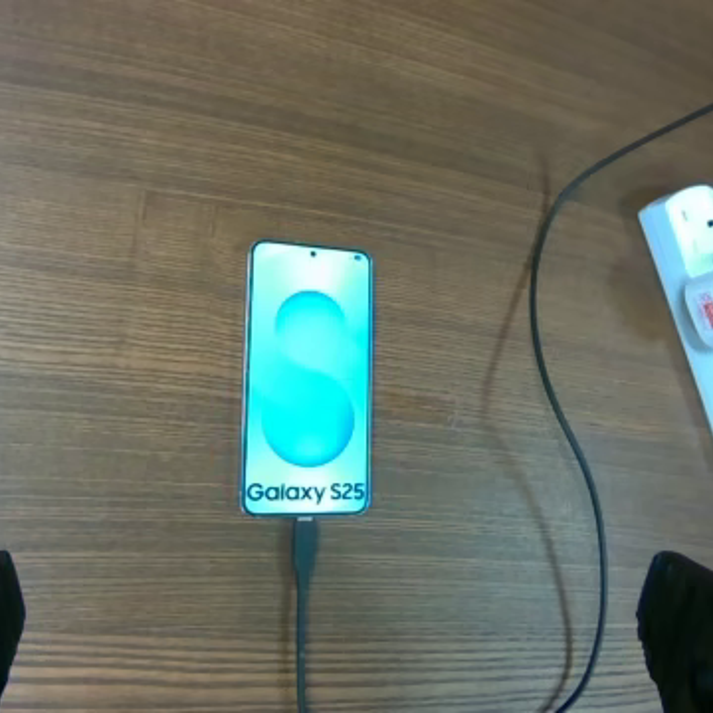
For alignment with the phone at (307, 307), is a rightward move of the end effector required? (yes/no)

no

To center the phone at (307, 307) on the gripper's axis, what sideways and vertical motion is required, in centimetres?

left 1.6 centimetres, down 5.7 centimetres

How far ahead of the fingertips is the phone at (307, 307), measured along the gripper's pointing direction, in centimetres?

25.5 centimetres

